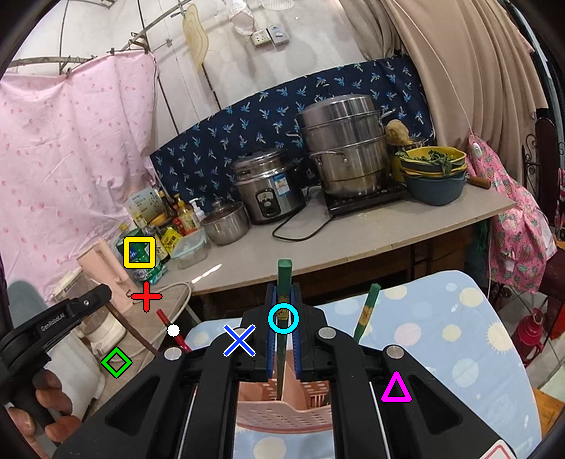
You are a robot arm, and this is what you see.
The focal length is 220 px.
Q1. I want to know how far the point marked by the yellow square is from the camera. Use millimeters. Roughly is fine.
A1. Estimated at 681 mm.

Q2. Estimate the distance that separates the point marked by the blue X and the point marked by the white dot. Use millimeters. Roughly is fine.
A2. 223 mm

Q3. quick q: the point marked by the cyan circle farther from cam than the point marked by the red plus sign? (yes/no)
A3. No

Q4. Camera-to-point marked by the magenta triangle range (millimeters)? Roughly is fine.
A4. It's about 46 mm away.

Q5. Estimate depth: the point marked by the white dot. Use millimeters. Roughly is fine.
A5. 236 mm.

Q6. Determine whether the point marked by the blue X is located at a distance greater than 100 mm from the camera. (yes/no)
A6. No

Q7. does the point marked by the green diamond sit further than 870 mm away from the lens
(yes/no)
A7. No

